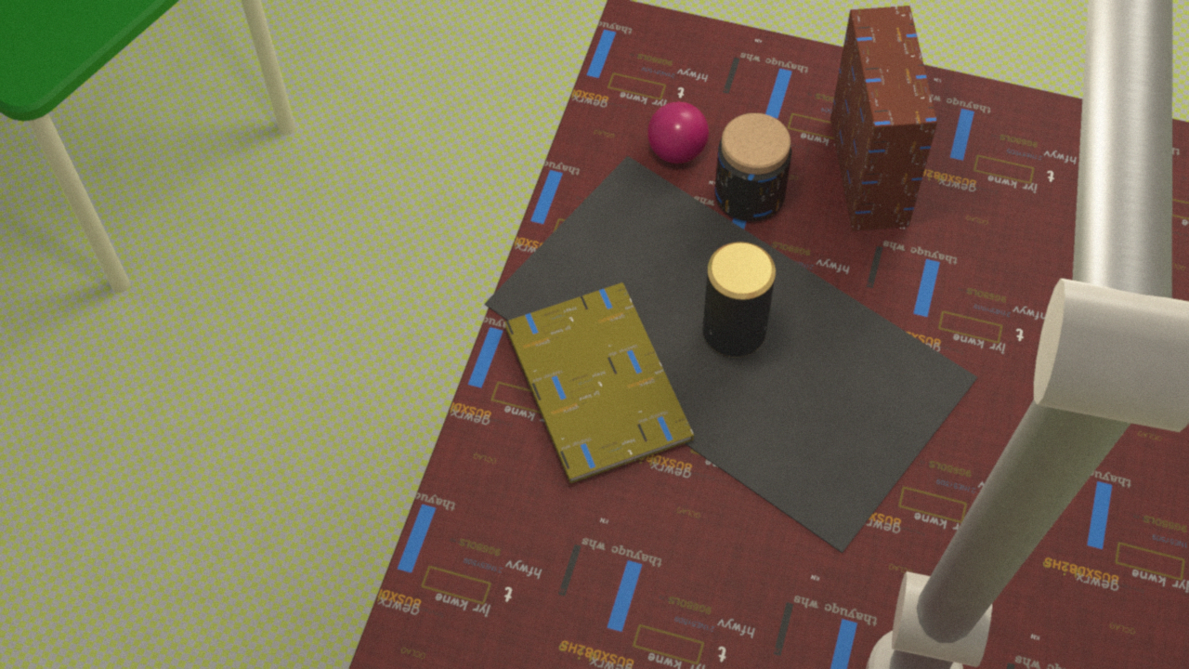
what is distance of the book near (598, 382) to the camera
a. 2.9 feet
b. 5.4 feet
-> b.
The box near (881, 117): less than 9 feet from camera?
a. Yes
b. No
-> a.
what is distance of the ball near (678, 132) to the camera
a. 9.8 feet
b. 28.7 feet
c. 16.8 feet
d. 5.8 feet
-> d.
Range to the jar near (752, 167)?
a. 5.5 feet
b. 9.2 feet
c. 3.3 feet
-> a.
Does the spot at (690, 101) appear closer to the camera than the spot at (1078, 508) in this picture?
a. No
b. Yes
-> a.
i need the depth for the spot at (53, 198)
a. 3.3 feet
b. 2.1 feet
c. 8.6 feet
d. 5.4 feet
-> c.
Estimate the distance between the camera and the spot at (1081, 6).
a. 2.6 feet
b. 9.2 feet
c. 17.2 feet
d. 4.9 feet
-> b.
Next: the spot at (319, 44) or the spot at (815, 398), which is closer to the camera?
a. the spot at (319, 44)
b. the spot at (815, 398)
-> b.
